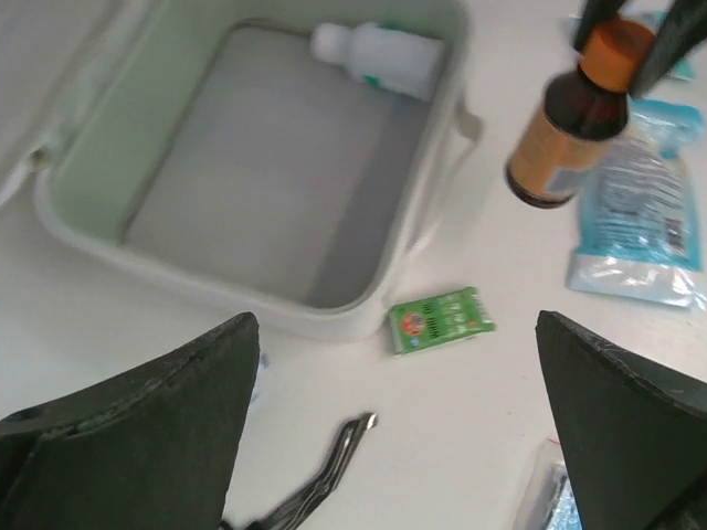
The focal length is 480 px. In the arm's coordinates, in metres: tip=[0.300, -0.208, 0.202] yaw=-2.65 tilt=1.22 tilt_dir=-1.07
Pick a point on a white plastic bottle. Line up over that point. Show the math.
White plastic bottle: at (389, 57)
Where the gripper would land: (411, 383)
Gap right in the picture ≈ -0.013 m
Gap up in the picture ≈ 0.233 m
Picture right, in the arm's axes = (cos(yaw), sin(yaw)) = (cos(-2.65), sin(-2.65)) = (-0.882, -0.472)
Picture up, in the arm's axes = (-sin(yaw), cos(yaw)) = (0.472, -0.882)
Move = gap right × picture right + gap up × picture up = -0.013 × (-0.882, -0.472) + 0.233 × (0.472, -0.882) = (0.121, -0.199) m
Target = tip + move = (0.300, -0.208) + (0.121, -0.199) = (0.421, -0.407) m
Length of the move = √(0.121² + (-0.199)²) = 0.233 m
Lined up before the move (within 0.02 m)? 0.233 ≥ 0.02, so no
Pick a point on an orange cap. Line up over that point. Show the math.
Orange cap: at (616, 46)
Where the gripper would land: (411, 383)
Gap right in the picture ≈ 0.091 m
Gap up in the picture ≈ 0.119 m
Picture right, in the arm's axes = (cos(yaw), sin(yaw)) = (cos(-2.65), sin(-2.65)) = (-0.882, -0.472)
Picture up, in the arm's axes = (-sin(yaw), cos(yaw)) = (0.472, -0.882)
Move = gap right × picture right + gap up × picture up = 0.091 × (-0.882, -0.472) + 0.119 × (0.472, -0.882) = (-0.024, -0.148) m
Target = tip + move = (0.300, -0.208) + (-0.024, -0.148) = (0.276, -0.356) m
Length of the move = √((-0.024)² + (-0.148)²) = 0.150 m
Lined up before the move (within 0.02 m)? 0.150 ≥ 0.02, so no
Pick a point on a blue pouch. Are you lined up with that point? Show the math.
Blue pouch: at (636, 256)
Where the gripper would land: (411, 383)
Gap right in the picture ≈ 0.163 m
Gap up in the picture ≈ 0.086 m
Picture right, in the arm's axes = (cos(yaw), sin(yaw)) = (cos(-2.65), sin(-2.65)) = (-0.882, -0.472)
Picture up, in the arm's axes = (-sin(yaw), cos(yaw)) = (0.472, -0.882)
Move = gap right × picture right + gap up × picture up = 0.163 × (-0.882, -0.472) + 0.086 × (0.472, -0.882) = (-0.103, -0.153) m
Target = tip + move = (0.300, -0.208) + (-0.103, -0.153) = (0.197, -0.361) m
Length of the move = √((-0.103)² + (-0.153)²) = 0.184 m
Lined up (within 0.02 m)? 0.184 ≥ 0.02, so no
